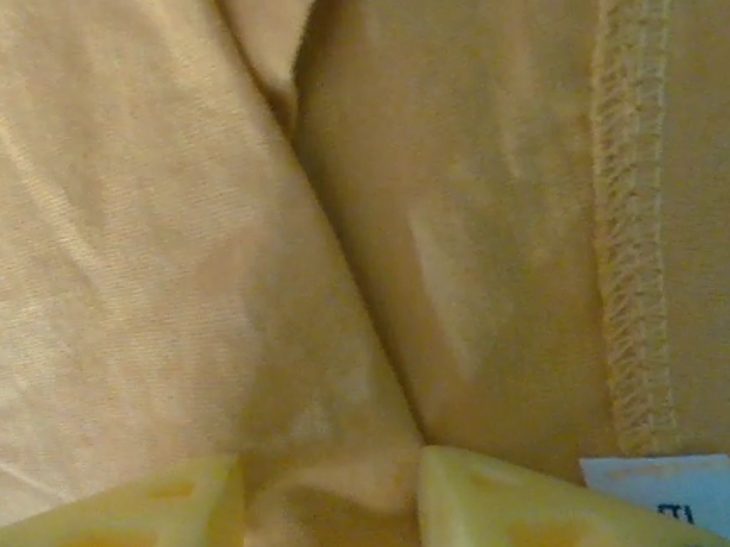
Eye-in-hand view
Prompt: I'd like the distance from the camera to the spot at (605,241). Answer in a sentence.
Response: The distance from the camera to the spot at (605,241) is 0.077 m.

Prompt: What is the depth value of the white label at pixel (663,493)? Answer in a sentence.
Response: The white label at pixel (663,493) sits 0.086 m from the camera.

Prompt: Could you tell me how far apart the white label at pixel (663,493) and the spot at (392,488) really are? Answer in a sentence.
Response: The actual distance between the white label at pixel (663,493) and the spot at (392,488) is close to 0.036 m.

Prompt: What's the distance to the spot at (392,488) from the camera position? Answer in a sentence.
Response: The camera depth at the spot at (392,488) is 0.099 m.

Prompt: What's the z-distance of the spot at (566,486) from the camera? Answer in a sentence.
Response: The camera is separated from the spot at (566,486) by 0.077 m.

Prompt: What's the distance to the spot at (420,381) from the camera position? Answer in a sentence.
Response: The camera is separated from the spot at (420,381) by 0.092 m.

